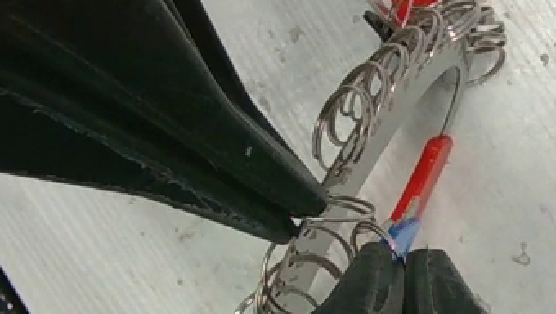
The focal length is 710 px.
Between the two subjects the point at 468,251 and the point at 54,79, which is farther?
the point at 468,251

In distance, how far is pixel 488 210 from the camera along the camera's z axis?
0.247 m

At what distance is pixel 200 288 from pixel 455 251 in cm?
9.9

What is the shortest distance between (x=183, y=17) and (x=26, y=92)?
5.2 cm

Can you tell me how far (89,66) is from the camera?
0.361 feet

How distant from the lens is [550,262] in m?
0.242

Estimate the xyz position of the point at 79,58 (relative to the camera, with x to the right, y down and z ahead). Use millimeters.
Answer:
(-27, -14, 108)

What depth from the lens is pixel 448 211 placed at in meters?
0.252

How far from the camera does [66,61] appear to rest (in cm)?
11.0

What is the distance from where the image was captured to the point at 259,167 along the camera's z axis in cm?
13.7

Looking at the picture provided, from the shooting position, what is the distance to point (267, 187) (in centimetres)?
14.2

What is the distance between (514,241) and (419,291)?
0.490 ft

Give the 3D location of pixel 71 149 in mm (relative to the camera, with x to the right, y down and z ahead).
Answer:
(-31, -1, 119)

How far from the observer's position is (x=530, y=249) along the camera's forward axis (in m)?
0.243

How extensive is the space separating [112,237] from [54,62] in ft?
0.623

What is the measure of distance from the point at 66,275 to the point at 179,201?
18.1cm

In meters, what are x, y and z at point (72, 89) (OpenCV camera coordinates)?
(-0.030, -0.010, 0.115)

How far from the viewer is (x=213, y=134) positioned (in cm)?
12.8

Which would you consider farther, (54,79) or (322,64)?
(322,64)
